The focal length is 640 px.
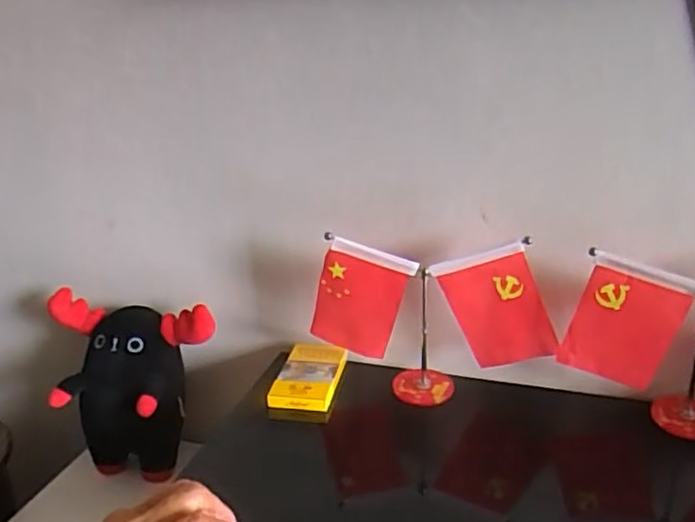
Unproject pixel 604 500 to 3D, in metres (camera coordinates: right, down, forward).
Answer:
(0.249, 0.232, 0.620)

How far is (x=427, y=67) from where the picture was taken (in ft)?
1.843

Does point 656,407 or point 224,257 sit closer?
point 656,407

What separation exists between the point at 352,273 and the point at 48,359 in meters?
0.482

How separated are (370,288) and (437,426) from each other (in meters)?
0.166

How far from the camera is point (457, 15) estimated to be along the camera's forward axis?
530 mm

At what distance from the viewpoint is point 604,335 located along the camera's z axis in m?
0.548

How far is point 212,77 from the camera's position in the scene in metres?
0.615

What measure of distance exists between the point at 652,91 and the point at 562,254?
0.509 ft

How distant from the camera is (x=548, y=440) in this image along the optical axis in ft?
2.031

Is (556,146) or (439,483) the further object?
(439,483)

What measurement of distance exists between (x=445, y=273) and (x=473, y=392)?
13.8cm

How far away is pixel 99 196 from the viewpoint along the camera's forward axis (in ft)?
2.272

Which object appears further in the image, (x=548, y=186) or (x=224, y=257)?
(x=224, y=257)

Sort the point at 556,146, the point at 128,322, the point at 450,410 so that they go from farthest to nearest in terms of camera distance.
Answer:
the point at 128,322, the point at 450,410, the point at 556,146

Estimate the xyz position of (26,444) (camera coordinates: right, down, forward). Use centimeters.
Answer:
(-43.5, 24.9, 86.8)

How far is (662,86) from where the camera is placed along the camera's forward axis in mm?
519

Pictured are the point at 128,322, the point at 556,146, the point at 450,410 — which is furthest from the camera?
the point at 128,322

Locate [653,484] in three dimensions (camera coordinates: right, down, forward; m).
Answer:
(0.287, 0.210, 0.600)

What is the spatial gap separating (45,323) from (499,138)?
0.599 meters

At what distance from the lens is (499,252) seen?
1.804ft

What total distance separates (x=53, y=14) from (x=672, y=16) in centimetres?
58.1

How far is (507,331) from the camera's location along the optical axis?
579mm
